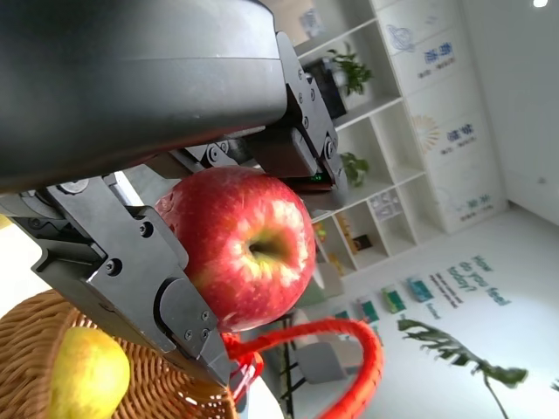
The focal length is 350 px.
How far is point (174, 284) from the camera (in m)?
0.09
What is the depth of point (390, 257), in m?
3.94
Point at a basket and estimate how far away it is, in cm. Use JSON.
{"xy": [162, 392], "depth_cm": 26.6}
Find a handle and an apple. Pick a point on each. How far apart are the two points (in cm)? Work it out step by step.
Handle: pixel (272, 340), depth: about 25.3 cm
Apple: pixel (243, 227), depth: about 12.2 cm
Difference in the image plane: about 9.0 cm
Depth difference = 25.3 - 12.2 = 13.1 cm
Total distance = sqrt(difference in the image plane^2 + depth difference^2) = sqrt(9.0^2 + 13.1^2) = 15.9 cm
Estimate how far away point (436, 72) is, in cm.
322.0
